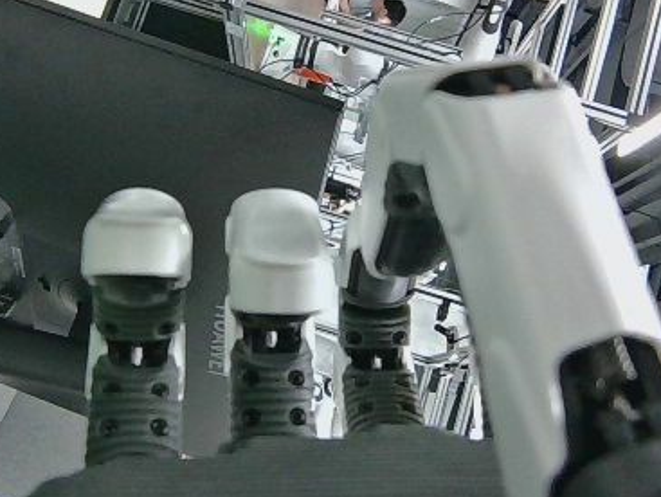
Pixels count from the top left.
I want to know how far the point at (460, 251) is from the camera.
About 4.1 in
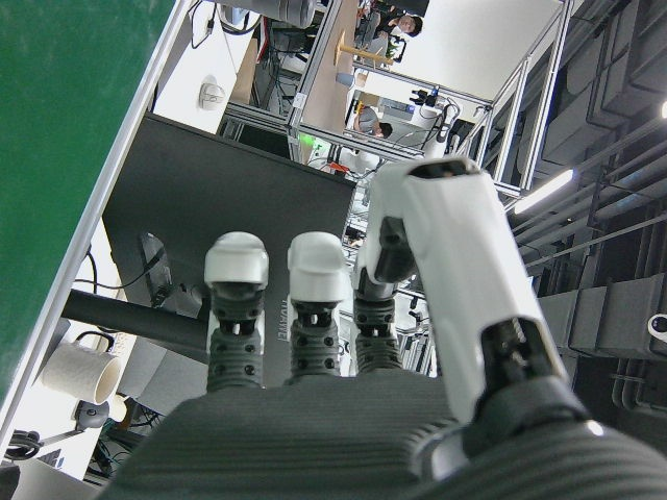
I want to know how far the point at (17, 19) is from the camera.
About 6.8 in
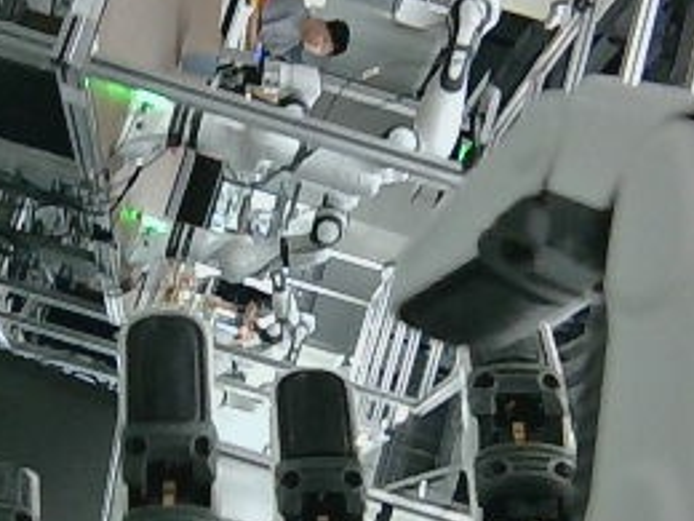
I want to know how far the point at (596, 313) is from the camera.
About 4.4 in
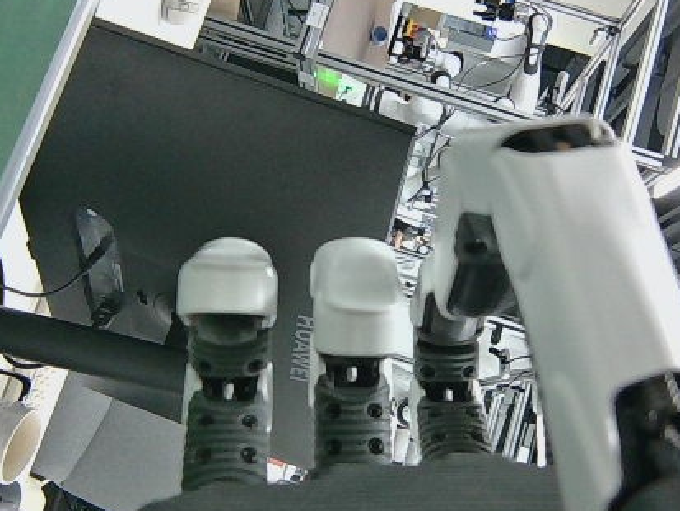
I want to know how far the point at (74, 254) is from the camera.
About 27.6 in
